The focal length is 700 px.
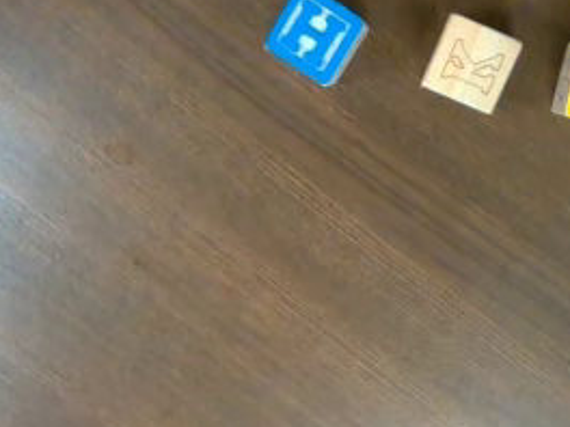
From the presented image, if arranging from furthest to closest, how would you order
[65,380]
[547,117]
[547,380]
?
[65,380], [547,380], [547,117]

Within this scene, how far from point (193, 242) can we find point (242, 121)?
0.063 meters

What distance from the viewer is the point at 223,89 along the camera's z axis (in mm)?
324

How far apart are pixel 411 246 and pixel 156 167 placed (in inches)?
4.90

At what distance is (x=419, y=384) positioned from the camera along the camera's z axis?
1.093 ft

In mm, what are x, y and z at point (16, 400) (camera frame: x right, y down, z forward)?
(-138, 97, 375)

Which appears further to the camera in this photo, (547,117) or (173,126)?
(173,126)

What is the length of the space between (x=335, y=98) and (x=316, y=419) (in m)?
0.158

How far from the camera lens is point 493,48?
0.269 m

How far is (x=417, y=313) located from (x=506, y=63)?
12.3 cm

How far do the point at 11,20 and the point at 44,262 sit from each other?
0.373ft

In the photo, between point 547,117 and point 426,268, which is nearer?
point 547,117

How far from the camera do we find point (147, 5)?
0.324m

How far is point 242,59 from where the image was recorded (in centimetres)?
32.0

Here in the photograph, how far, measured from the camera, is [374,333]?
13.09 inches

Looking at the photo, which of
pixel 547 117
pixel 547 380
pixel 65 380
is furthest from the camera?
pixel 65 380

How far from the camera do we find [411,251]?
12.68 inches

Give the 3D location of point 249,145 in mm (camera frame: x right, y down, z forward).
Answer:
(-15, -31, 327)

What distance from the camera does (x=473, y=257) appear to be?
0.317m

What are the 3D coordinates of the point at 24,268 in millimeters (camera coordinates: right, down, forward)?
(-126, 28, 359)

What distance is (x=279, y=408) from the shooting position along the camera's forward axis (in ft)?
1.146

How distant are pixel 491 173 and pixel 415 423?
128 mm

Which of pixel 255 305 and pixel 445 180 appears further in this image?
pixel 255 305
